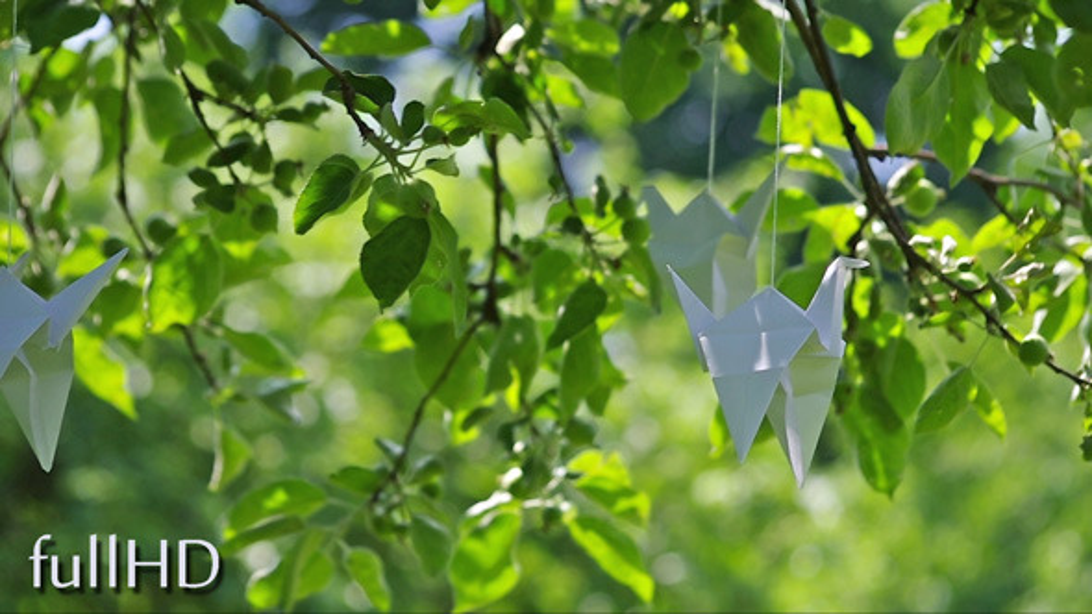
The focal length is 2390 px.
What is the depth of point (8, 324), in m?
0.985
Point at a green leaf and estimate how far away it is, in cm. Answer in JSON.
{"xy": [963, 121], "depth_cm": 115.8}
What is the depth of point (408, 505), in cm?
133.1
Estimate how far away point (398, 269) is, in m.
1.000
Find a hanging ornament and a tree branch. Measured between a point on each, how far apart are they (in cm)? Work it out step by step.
Hanging ornament: at (774, 361), depth ≈ 95.1 cm
Tree branch: at (126, 134), depth ≈ 138.4 cm
Gap in the image plane ≈ 35.6 cm
Depth gap = 138.4 - 95.1 = 43.3 cm
Distance = √(gap in the image plane² + depth gap²) = √(35.6² + 43.3²) = 56.1 cm
